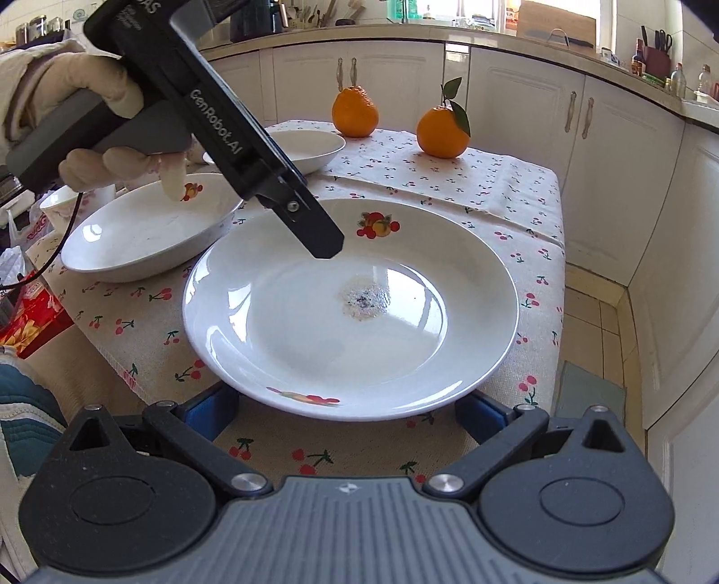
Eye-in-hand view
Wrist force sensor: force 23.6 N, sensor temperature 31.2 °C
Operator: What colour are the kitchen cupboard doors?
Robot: White or off-white
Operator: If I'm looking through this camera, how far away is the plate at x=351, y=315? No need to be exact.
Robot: Roughly 190mm
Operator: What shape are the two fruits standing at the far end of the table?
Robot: They are round, roughly like balls.
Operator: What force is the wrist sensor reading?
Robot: The wrist sensor reads a force of 23.6 N.
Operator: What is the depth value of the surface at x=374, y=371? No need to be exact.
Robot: Roughly 159mm
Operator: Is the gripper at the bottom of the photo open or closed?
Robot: The gripper is open, with its jaws spread wide apart.
